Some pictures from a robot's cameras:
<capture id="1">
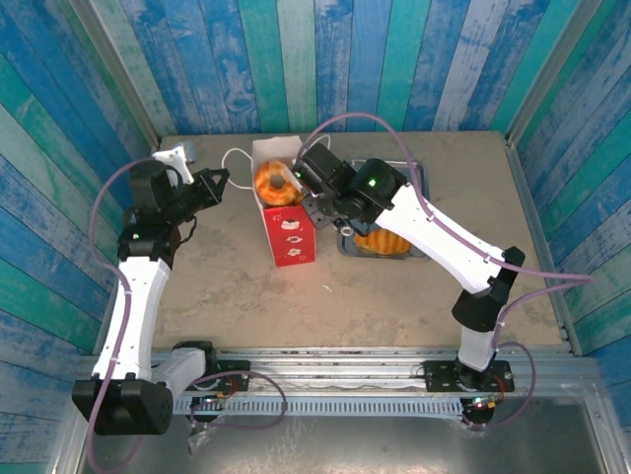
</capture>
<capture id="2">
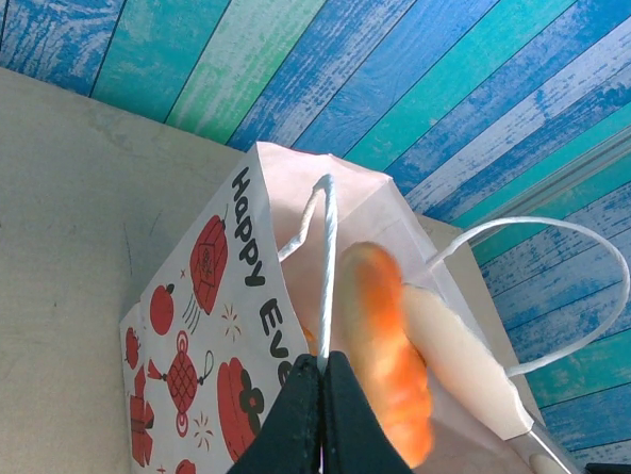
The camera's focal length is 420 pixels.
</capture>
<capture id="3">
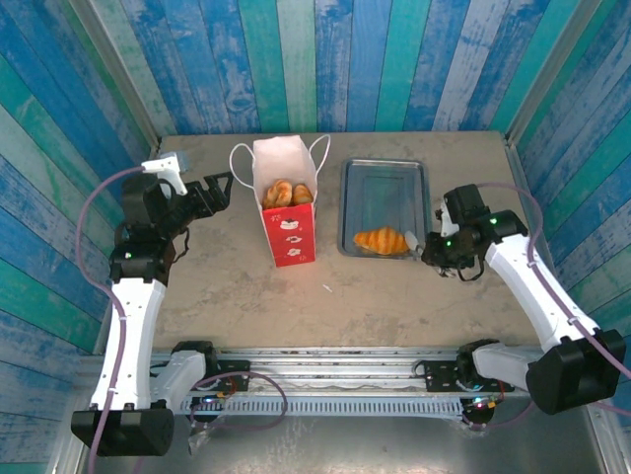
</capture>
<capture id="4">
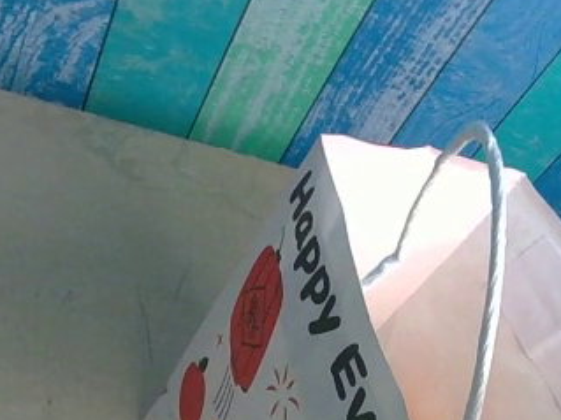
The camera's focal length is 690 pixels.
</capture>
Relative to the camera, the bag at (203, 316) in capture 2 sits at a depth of 25.0 centimeters.
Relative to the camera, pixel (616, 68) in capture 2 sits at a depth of 65.0 centimeters.
